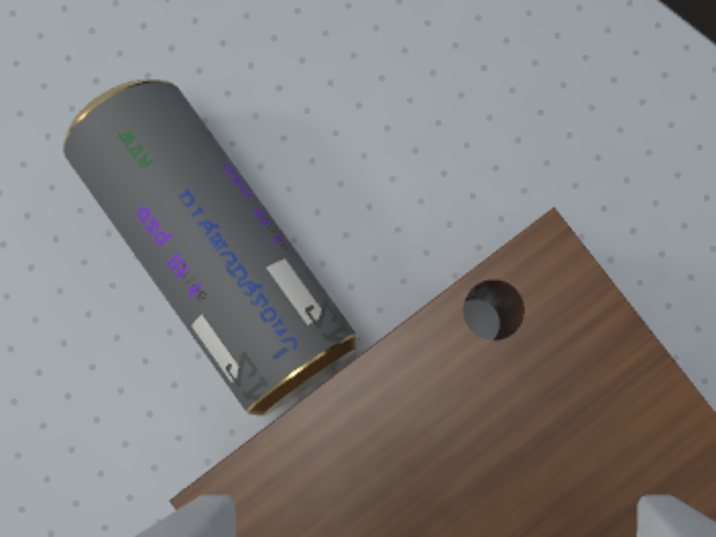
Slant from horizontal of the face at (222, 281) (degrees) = 3
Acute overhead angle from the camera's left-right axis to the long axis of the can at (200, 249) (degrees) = 54
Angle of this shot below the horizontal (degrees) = 82
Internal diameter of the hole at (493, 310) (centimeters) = 2
